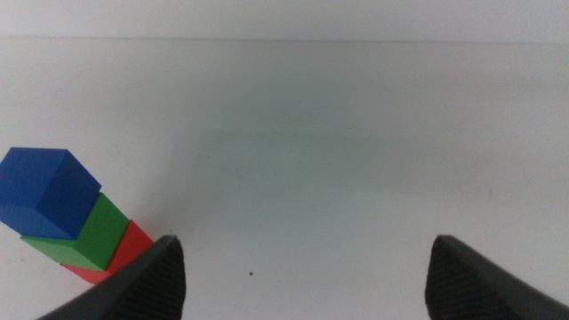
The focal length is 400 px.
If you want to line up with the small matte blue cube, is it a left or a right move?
Left, as far as I can tell.

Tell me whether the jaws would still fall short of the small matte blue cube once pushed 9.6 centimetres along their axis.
Yes.

